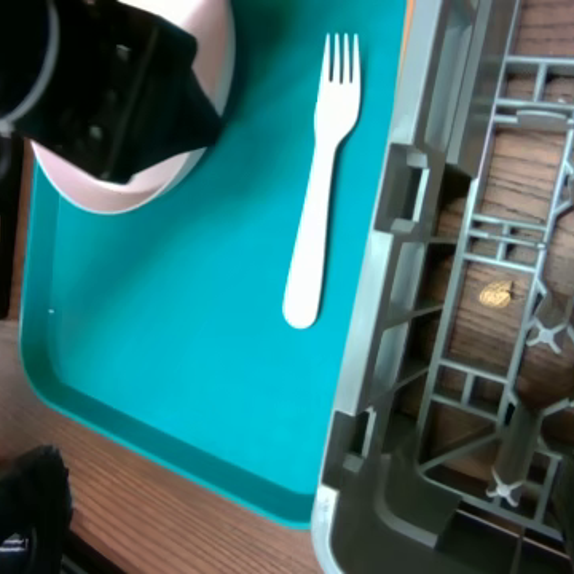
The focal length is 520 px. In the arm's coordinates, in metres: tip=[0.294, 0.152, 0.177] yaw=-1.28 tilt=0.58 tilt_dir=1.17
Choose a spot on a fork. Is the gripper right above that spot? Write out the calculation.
Fork: at (337, 110)
Going straight down, the gripper lands at: (477, 332)
Offset right in the picture ≈ -0.076 m
Offset up in the picture ≈ 0.116 m
Picture right, in the arm's axes = (cos(yaw), sin(yaw)) = (cos(-1.28), sin(-1.28)) = (0.287, -0.958)
Picture up, in the arm's axes = (-sin(yaw), cos(yaw)) = (0.958, 0.287)
Move = offset right * picture right + offset up * picture up = -0.076 * (0.287, -0.958) + 0.116 * (0.958, 0.287) = (0.089, 0.106) m
Goal = tip + move = (0.294, 0.152) + (0.089, 0.106) = (0.383, 0.258) m
Length of the move = sqrt(0.089^2 + 0.106^2) = 0.138 m
Lined up (within 0.02 m)? 0.138 >= 0.02, so no
